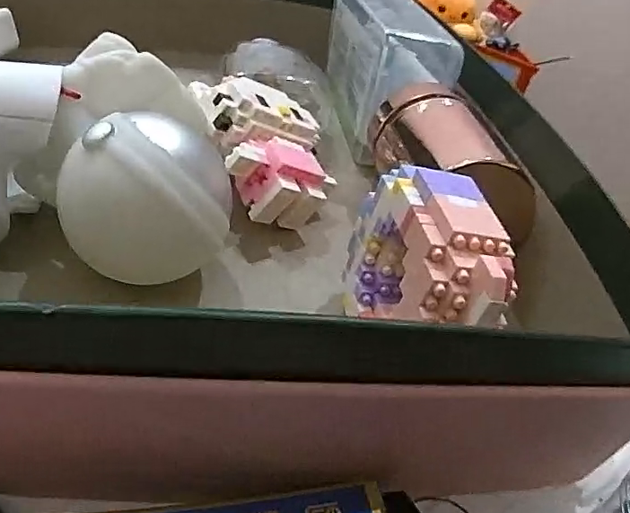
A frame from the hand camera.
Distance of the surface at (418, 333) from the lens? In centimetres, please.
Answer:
8.2
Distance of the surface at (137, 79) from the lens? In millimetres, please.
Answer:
138
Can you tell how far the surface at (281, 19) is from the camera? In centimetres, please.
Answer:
26.7
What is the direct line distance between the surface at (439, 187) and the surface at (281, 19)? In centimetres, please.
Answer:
18.3
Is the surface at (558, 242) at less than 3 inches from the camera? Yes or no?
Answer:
no
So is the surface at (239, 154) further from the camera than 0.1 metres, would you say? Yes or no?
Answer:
yes
